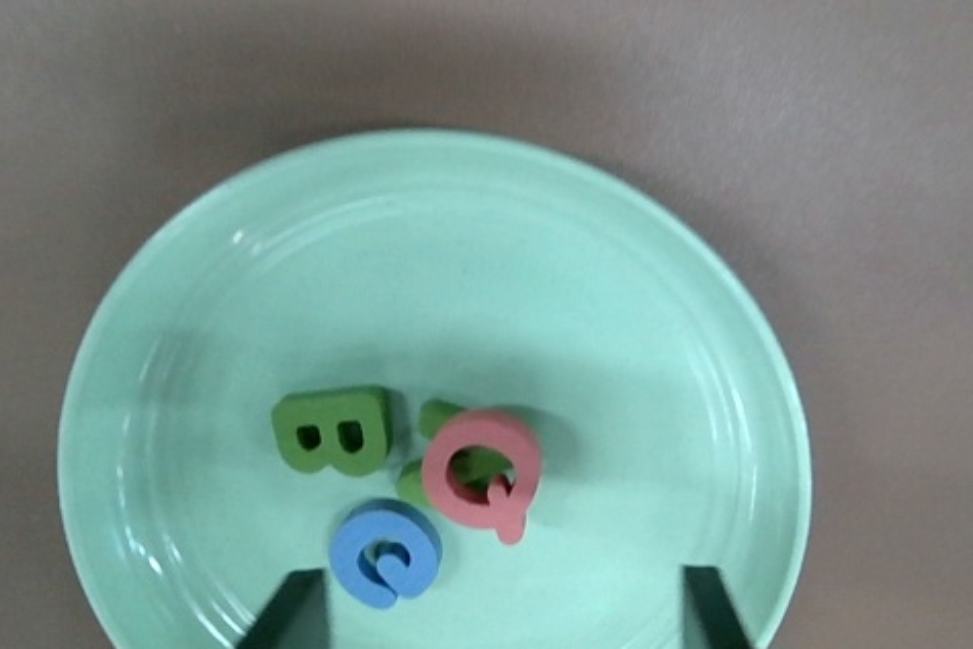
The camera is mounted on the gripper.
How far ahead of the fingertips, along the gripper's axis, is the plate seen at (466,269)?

0.058 meters

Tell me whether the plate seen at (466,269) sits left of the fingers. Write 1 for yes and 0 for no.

1

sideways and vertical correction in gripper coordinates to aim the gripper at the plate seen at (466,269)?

0.013 meters left, then 0.064 meters up

